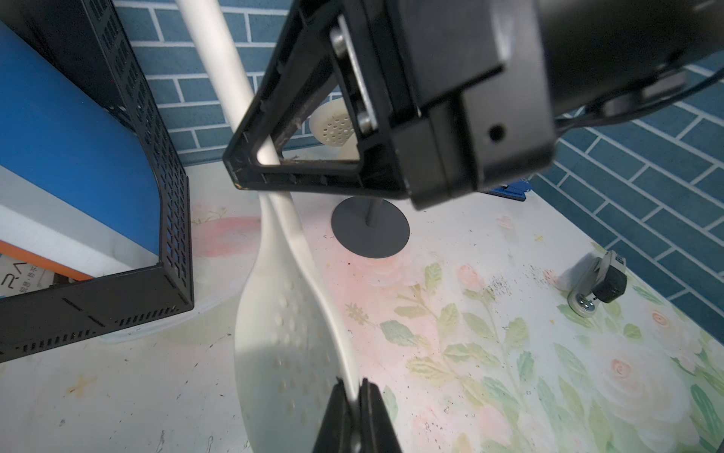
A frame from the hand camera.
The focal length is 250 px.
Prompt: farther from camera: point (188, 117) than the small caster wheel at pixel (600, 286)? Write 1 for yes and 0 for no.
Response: 1

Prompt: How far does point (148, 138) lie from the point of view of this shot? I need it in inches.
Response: Somewhere near 12.1 inches.

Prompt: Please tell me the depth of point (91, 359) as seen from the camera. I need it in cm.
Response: About 27.4 centimetres from the camera.

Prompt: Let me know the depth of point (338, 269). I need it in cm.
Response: Around 38.5 centimetres.

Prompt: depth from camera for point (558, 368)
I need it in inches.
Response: It's 13.5 inches away.

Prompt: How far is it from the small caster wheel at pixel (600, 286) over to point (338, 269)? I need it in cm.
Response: 39.2 centimetres

